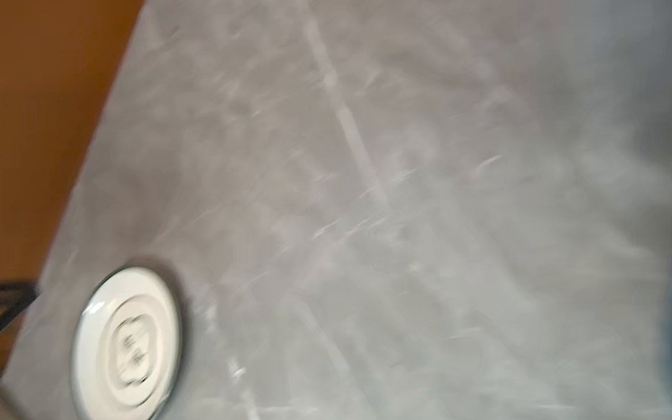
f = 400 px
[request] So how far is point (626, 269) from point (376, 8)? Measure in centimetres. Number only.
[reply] 31.9
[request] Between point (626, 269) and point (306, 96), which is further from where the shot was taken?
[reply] point (306, 96)
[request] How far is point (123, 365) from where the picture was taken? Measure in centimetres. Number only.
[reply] 46.1
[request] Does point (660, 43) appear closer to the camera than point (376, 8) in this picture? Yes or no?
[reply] yes
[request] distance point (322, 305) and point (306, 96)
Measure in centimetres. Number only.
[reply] 21.1
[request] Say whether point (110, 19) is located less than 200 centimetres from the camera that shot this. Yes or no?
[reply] yes
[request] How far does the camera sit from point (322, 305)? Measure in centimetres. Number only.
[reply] 37.0
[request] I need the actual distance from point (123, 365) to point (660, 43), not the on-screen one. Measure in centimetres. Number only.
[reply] 58.5
